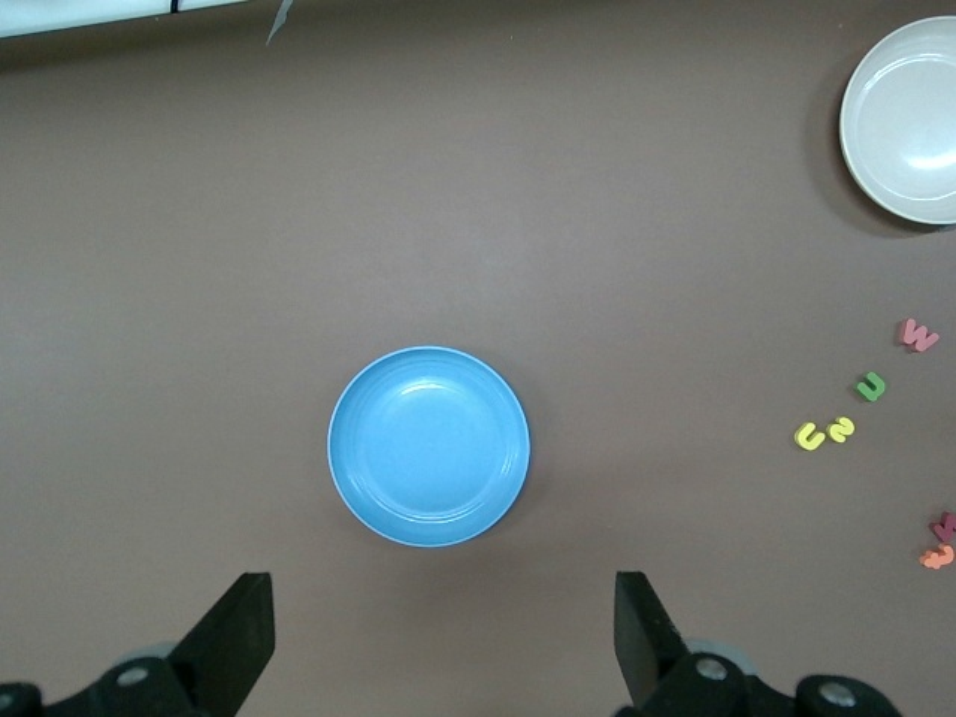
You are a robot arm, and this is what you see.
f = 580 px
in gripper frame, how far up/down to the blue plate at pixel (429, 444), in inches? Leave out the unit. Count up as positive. -2.1
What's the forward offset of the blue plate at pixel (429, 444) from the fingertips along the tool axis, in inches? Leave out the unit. 16.3
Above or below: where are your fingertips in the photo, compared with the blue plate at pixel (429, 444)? below
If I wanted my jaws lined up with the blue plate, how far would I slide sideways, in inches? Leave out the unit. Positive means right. -1.7
